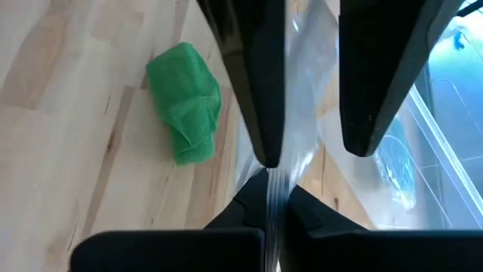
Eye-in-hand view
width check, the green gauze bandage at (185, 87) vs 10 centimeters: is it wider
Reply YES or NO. NO.
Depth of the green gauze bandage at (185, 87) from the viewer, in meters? Roughly 0.234 meters.
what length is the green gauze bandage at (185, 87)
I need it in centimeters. Roughly 11.3 centimeters.
